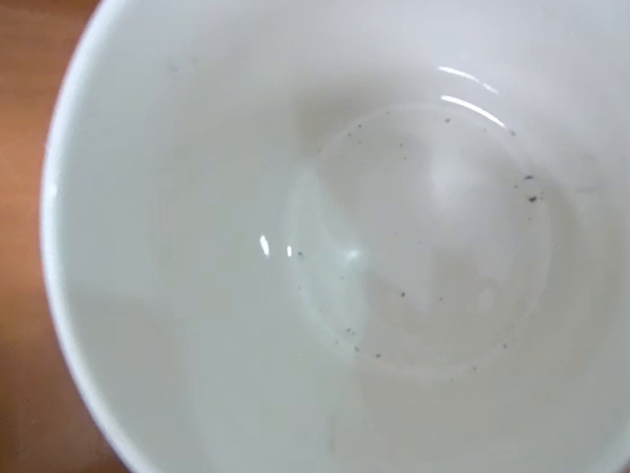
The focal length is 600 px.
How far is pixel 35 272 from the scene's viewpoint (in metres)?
0.19

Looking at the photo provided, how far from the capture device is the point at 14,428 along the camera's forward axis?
191 millimetres

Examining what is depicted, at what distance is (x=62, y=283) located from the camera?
0.258 feet

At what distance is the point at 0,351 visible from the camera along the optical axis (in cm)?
19.1

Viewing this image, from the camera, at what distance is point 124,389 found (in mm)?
79

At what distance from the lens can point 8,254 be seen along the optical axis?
189 mm

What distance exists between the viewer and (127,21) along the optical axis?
8.1 centimetres
